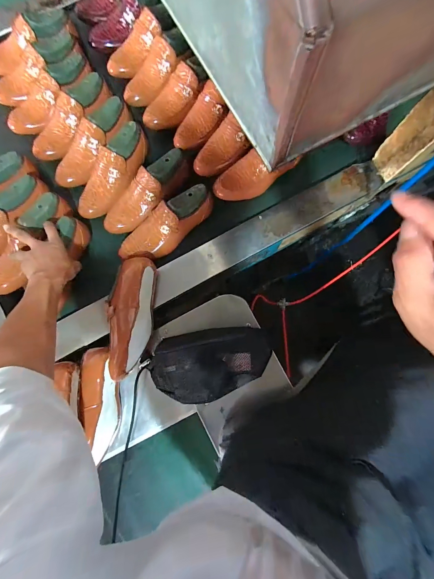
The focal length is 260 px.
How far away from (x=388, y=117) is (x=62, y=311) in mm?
890

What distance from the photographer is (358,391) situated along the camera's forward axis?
57.7 cm

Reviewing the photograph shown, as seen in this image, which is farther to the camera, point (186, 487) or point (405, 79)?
point (186, 487)

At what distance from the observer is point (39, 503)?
0.643 ft

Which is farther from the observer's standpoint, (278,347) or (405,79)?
(278,347)

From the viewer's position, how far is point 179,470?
2.015 feet

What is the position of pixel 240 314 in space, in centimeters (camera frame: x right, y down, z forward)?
(5.5, 5.8, 61.9)

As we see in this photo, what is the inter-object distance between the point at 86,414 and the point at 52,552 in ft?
1.34

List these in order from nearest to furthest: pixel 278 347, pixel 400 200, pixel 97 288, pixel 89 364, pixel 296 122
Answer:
pixel 400 200 → pixel 296 122 → pixel 89 364 → pixel 97 288 → pixel 278 347

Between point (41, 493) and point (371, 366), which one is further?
point (371, 366)

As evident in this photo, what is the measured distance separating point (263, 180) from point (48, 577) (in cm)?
68.3

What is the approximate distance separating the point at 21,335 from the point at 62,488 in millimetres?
230

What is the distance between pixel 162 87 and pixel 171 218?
14.82 inches

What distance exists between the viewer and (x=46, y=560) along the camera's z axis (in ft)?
0.53

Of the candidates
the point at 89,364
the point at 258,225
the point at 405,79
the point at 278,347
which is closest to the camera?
the point at 405,79

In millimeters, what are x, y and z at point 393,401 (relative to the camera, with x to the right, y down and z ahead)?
(357, 225, 533)

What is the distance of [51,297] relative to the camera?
0.44 metres

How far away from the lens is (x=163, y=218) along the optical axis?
23.37 inches

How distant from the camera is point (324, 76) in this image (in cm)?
18.3

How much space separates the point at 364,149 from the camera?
66.6cm

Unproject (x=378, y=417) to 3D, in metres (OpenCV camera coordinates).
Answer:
(0.328, 0.261, 0.538)

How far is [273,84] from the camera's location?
20.6 centimetres

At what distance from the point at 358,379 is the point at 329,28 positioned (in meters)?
0.61
